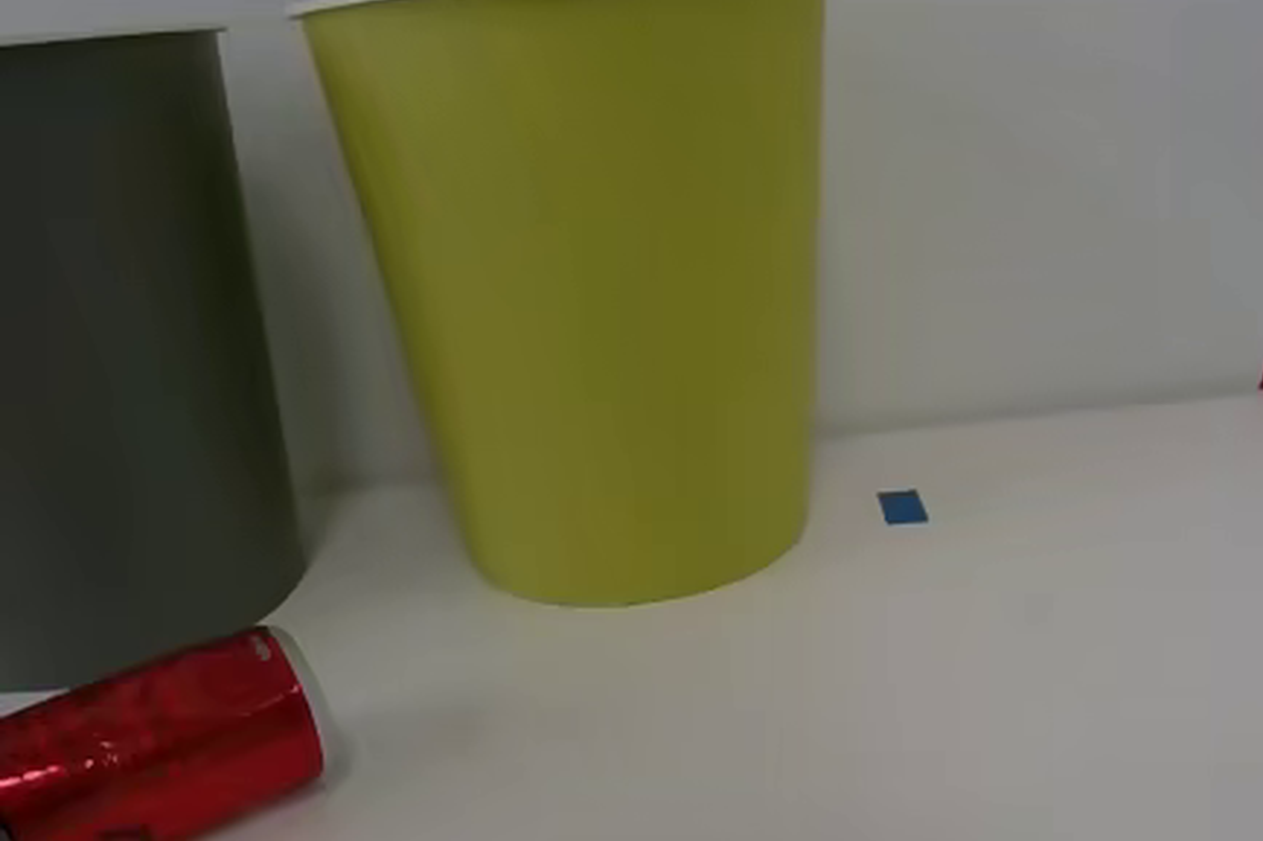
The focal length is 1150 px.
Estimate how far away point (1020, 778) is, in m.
0.34
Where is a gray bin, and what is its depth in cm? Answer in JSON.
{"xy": [120, 344], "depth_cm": 40.5}
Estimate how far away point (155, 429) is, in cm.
42.5
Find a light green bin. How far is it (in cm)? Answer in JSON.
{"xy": [598, 274], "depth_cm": 39.5}
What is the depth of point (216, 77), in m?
0.43
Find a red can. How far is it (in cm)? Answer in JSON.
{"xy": [132, 766], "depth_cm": 32.8}
